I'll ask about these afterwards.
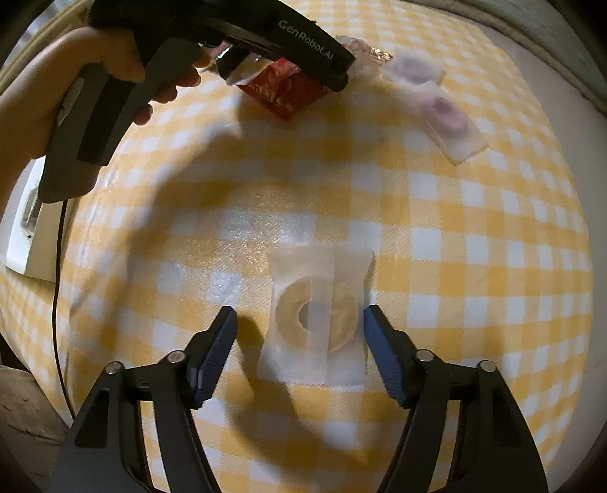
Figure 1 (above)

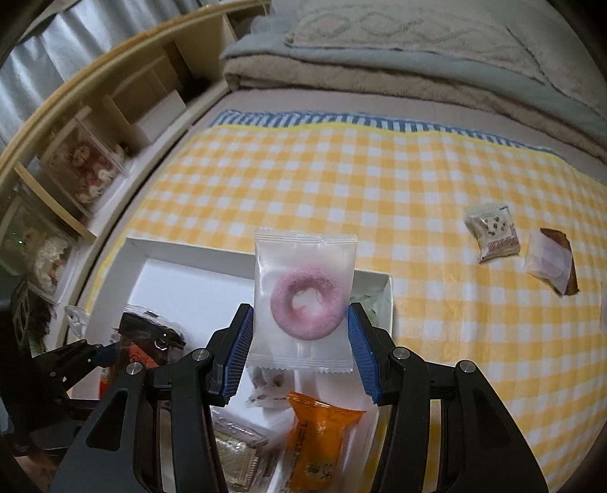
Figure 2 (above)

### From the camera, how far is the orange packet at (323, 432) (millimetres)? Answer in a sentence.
I'd estimate 132 mm.

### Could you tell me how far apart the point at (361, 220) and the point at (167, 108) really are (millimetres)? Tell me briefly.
Approximately 588 mm.

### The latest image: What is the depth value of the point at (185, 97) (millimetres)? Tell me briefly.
606 mm from the camera.

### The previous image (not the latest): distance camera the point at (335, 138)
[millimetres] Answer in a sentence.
It's about 149 mm away.

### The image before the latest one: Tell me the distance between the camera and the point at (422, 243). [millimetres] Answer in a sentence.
The camera is 125 mm from the point at (422, 243).

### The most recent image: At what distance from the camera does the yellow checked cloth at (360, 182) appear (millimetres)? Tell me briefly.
Maybe 282 mm.

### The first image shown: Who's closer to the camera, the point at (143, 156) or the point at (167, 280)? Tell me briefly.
Should be the point at (167, 280).

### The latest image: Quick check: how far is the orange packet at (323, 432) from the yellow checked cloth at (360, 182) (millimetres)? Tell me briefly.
Estimated: 272 mm.

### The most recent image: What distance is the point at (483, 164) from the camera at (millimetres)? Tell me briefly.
Looks like 241 mm.

